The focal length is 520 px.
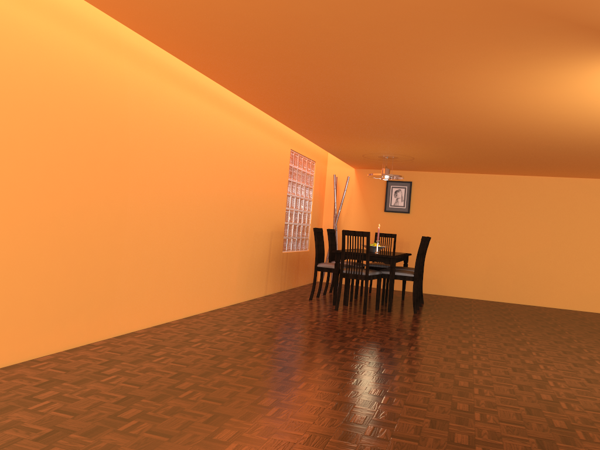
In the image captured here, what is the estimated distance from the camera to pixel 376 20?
88.5 inches

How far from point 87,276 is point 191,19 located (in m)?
1.59

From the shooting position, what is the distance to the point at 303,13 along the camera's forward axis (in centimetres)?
224

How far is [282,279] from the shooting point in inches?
247

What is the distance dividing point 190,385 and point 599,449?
177cm

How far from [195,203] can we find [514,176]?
4.70 meters

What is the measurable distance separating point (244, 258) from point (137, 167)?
1946 mm

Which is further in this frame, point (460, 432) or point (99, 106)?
point (99, 106)

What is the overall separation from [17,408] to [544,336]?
13.7ft

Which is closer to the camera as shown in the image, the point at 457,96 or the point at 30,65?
the point at 30,65

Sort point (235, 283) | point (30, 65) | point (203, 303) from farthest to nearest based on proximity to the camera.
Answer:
point (235, 283), point (203, 303), point (30, 65)

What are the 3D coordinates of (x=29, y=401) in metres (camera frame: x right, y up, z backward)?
(-1.11, -0.72, -2.12)

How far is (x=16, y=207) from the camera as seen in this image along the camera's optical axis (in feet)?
8.31

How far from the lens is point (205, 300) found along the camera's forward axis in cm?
445

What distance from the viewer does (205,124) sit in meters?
4.23

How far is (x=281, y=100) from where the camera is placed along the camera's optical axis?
3832 mm

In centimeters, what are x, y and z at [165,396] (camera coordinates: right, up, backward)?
(-59, -76, -229)

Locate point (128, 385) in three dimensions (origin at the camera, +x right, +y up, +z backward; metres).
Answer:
(-0.79, -0.74, -2.40)

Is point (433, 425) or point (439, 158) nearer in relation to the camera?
point (433, 425)

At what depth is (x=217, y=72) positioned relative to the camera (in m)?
3.25

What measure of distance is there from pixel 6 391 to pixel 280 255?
4.09 metres

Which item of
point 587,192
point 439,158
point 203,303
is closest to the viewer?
point 203,303

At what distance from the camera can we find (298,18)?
2.30 m
